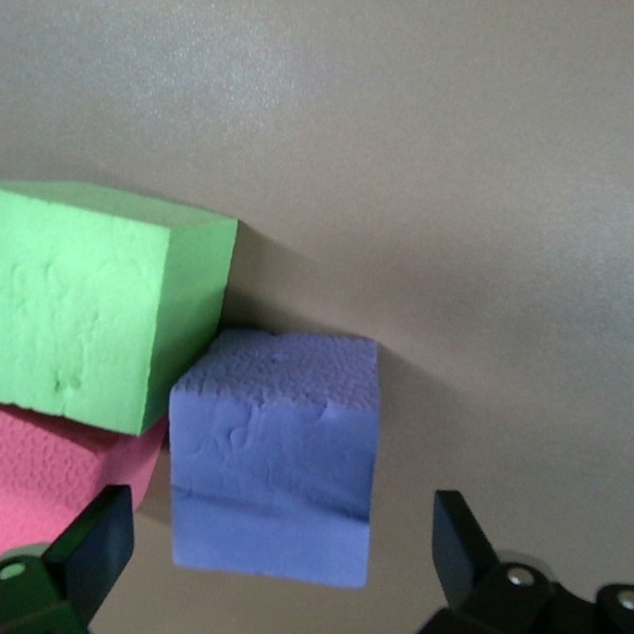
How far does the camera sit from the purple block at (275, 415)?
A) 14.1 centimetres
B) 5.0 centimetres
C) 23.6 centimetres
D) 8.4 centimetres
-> A) 14.1 centimetres
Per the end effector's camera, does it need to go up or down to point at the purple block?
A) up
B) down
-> A) up
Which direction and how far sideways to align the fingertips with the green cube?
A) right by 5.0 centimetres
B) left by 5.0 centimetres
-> B) left by 5.0 centimetres
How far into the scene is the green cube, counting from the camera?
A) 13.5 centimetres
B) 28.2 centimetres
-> A) 13.5 centimetres
